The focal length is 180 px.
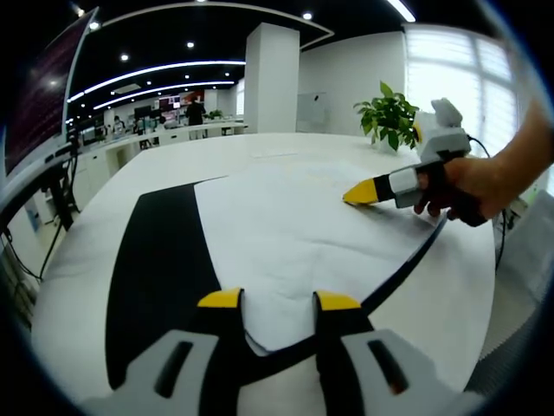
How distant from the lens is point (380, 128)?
28.90 inches

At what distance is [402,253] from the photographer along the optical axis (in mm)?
145

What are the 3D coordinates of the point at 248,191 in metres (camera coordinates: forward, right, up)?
(0.272, -0.046, 0.025)

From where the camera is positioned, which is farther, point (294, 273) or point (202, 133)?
point (202, 133)

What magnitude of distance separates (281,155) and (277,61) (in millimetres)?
2753

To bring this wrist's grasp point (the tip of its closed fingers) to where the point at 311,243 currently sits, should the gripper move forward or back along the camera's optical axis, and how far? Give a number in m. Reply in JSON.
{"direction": "forward", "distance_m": 0.053}

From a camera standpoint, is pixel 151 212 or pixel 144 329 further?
pixel 151 212

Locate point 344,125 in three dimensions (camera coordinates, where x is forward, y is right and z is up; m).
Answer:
(2.741, 1.136, 1.406)

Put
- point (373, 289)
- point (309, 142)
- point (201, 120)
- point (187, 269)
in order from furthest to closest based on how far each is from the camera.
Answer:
point (201, 120), point (309, 142), point (187, 269), point (373, 289)

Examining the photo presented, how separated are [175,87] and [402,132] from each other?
7.156 meters

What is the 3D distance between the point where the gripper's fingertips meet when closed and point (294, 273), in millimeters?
24

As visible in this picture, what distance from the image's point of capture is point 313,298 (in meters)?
0.111

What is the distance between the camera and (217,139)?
832 mm

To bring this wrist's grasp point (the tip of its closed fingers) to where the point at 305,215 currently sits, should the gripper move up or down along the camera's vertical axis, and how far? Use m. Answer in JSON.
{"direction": "up", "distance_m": 0.049}

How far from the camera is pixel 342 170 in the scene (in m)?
0.368

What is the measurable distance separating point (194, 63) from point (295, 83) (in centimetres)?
313.8

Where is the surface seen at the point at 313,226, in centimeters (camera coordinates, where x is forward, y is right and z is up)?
(19.2, 3.8, -2.0)

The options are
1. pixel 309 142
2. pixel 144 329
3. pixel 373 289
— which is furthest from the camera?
pixel 309 142

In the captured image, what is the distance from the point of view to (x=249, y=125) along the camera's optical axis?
279.4cm

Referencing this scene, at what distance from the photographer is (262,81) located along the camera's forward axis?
2.278 metres

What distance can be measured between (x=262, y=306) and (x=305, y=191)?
0.190 m

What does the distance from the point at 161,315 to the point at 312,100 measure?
3681mm

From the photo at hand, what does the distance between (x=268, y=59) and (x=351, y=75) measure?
139.2cm

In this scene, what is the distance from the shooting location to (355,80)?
2274 mm

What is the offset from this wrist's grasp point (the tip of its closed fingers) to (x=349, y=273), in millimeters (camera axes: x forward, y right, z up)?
(17, 54, 5)

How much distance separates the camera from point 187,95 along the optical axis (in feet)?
17.380
